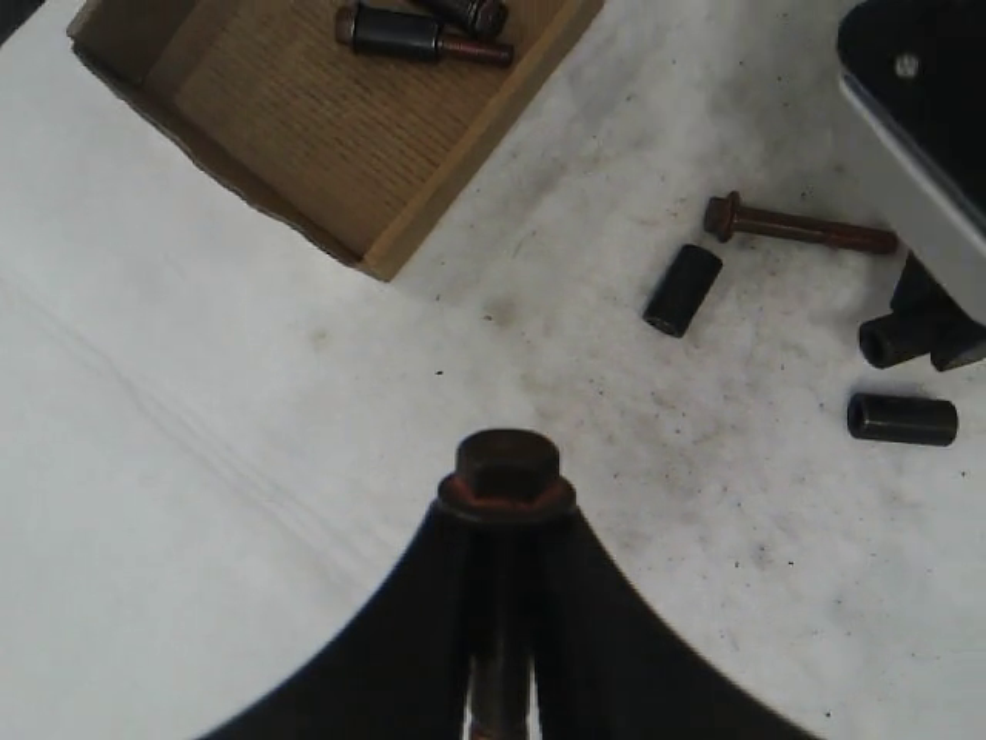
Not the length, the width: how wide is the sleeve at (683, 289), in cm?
approx. 1.8 cm
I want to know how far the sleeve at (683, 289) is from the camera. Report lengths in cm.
approx. 29.4 cm
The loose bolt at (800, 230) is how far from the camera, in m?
approx. 0.299 m
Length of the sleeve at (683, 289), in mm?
approx. 36 mm
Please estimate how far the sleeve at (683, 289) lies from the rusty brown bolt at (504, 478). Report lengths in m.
approx. 0.207 m
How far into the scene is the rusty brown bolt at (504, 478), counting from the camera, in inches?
approx. 4.1 in
